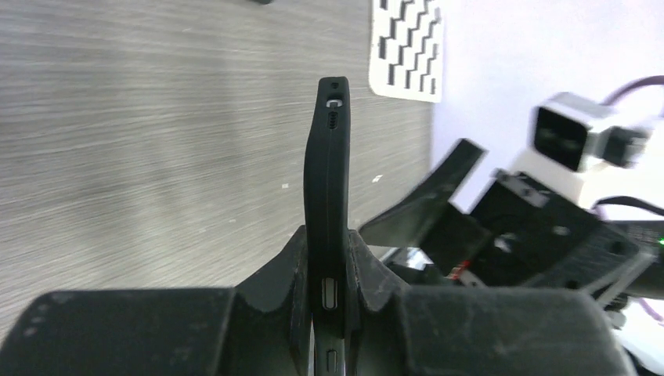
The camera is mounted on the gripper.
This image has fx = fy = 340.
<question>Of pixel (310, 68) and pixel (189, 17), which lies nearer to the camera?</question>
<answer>pixel (189, 17)</answer>
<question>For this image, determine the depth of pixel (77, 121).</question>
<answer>21.8 cm</answer>
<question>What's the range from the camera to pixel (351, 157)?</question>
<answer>50.7 cm</answer>
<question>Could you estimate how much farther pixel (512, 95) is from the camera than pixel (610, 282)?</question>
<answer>54.0 cm</answer>
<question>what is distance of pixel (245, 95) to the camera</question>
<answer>32.9 cm</answer>
